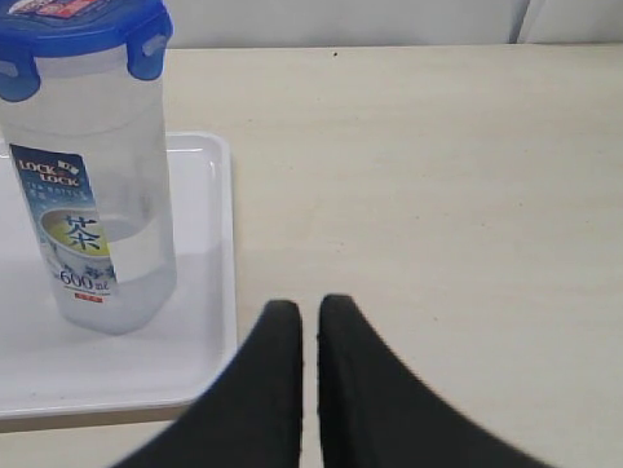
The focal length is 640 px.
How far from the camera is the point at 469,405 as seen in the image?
0.328 meters

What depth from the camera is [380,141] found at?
0.530 m

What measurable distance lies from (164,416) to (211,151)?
0.234 m

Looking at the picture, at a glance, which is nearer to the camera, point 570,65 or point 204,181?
point 204,181

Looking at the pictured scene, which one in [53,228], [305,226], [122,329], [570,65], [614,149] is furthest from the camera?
[570,65]

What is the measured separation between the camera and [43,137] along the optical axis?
256mm

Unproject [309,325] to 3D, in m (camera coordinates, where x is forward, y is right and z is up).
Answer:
(0.365, -0.001, -0.051)

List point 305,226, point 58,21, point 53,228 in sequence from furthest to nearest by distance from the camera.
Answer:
point 305,226 > point 53,228 > point 58,21

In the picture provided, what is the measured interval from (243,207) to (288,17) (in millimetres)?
307

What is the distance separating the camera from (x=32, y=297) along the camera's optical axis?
37.4 centimetres

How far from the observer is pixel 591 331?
0.372 meters

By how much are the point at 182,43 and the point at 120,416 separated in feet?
1.546

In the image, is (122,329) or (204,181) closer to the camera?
(122,329)

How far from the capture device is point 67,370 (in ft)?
1.100

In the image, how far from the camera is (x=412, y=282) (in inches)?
15.60

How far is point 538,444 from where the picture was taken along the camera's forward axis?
31.4 cm

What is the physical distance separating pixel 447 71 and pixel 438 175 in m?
0.201

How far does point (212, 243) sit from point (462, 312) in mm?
162

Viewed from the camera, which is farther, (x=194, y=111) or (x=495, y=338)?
(x=194, y=111)

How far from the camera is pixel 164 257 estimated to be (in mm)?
353

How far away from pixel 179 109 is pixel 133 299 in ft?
0.851

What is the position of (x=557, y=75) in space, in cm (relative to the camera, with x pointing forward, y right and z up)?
(64.7, 24.7, 16.0)

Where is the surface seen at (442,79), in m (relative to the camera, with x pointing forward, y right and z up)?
(0.631, 0.130, 0.153)
